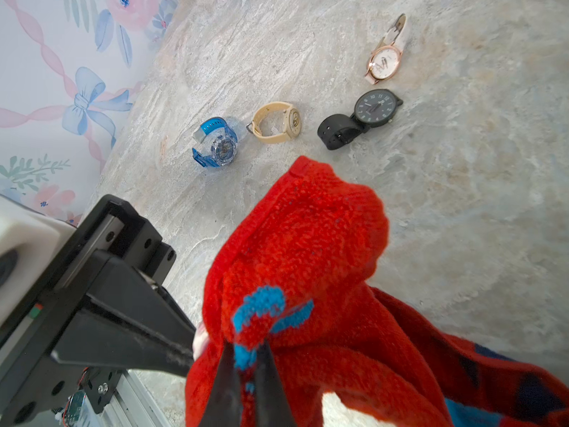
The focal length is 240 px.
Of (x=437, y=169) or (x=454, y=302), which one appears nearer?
(x=454, y=302)

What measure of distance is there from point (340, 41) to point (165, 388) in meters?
0.47

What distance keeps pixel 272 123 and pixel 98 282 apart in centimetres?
28.0

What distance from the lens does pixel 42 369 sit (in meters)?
0.09

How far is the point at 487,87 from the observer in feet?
0.78

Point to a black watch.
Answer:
[367, 110]

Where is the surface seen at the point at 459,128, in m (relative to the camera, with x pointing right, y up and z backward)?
(0.153, 0.070, -0.236)

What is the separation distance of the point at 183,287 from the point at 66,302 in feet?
0.76

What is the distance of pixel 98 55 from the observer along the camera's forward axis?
1.689 feet

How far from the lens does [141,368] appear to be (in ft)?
0.33

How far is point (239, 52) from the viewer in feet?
1.34

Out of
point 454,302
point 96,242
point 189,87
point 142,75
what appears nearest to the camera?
point 96,242

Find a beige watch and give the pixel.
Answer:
(278, 123)

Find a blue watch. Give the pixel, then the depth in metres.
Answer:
[218,146], 0.317 metres

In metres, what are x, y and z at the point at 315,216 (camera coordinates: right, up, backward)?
(0.010, -0.001, -0.085)

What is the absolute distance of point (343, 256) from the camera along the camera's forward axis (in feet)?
0.28

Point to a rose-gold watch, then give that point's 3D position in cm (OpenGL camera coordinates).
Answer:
(384, 63), at (10.2, 14.7, -26.6)

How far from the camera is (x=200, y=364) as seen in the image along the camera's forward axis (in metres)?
0.09

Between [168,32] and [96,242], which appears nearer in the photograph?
[96,242]

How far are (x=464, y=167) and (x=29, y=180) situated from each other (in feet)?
2.46

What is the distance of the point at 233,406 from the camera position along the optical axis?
6.1 cm
